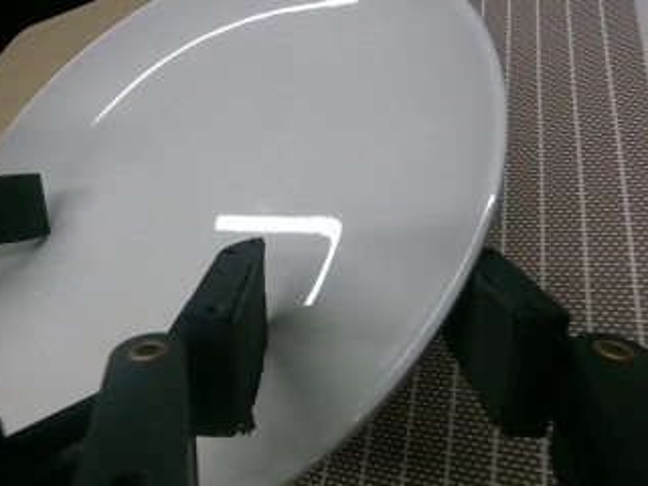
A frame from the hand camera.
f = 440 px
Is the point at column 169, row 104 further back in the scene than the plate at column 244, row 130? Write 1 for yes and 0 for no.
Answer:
1
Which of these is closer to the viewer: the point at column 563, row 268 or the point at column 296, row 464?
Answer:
point at column 296, row 464
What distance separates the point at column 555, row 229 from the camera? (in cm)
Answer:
15.6
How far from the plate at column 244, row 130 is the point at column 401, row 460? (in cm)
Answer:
11.7
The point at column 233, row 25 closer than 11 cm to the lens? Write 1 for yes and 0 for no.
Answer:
0
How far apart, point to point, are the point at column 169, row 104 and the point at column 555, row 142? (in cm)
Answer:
15.2
